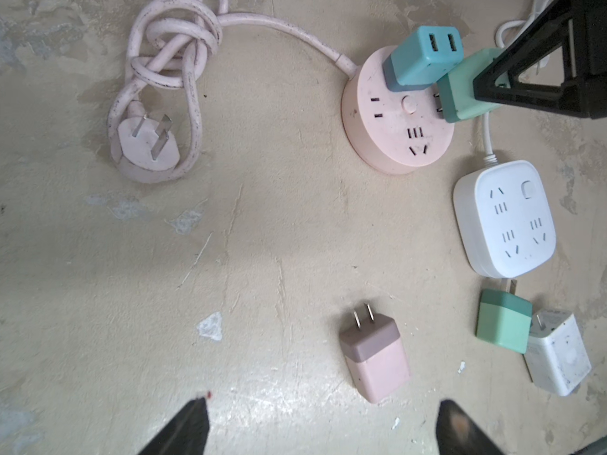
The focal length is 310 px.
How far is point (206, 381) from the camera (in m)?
0.204
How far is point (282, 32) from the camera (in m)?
0.258
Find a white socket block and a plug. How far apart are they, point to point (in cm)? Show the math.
White socket block: pixel (557, 360), depth ≈ 28.5 cm
Plug: pixel (372, 347), depth ≈ 22.2 cm
Gap across the image ≈ 18.8 cm
Depth gap = 28.5 - 22.2 = 6.3 cm
Total distance = √(gap across the image² + depth gap²) = √(18.8² + 6.3²) = 19.8 cm
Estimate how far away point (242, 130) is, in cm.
23.4
